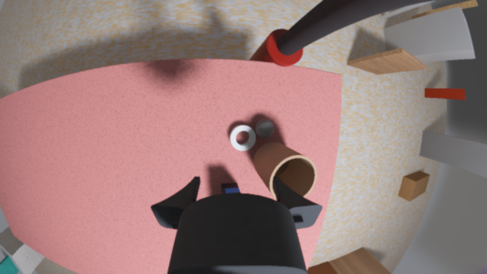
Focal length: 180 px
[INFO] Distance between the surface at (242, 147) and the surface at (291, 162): 0.121 m
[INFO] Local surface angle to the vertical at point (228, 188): 0 deg
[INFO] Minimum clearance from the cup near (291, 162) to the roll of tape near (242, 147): 0.021 m
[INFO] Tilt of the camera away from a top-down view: 14 deg
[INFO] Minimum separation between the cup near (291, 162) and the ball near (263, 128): 0.017 m
